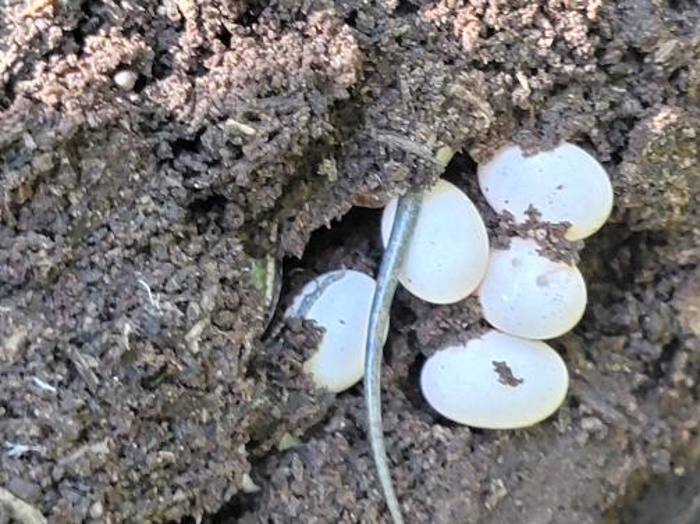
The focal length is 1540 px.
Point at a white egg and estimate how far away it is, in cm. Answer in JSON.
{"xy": [496, 381], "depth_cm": 14.6}
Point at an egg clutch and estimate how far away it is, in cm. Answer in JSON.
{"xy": [482, 271], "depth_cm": 14.5}
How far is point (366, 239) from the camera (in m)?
0.15
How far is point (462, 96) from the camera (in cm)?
14.4
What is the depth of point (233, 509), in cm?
14.5
